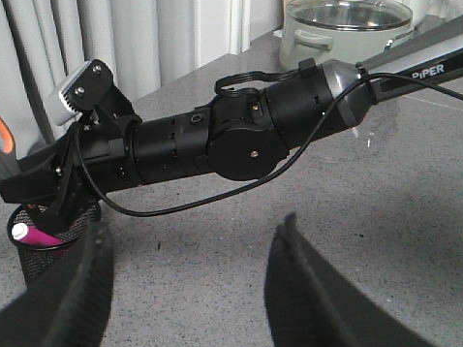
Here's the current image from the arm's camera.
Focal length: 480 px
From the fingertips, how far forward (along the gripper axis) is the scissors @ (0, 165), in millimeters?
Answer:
292mm
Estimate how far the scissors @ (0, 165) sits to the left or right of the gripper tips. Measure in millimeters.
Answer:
Left 168mm
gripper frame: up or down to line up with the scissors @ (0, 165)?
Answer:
Down
